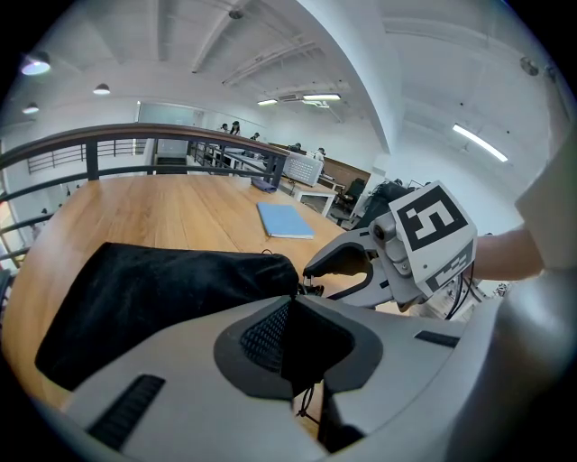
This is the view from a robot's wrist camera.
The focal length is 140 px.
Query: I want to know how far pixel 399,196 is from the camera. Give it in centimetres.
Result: roughly 105.1 centimetres
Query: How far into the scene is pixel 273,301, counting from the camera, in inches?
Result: roughly 3.8 inches
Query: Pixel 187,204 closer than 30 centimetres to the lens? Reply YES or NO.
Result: NO
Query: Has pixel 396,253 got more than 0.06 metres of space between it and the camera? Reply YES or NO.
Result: YES
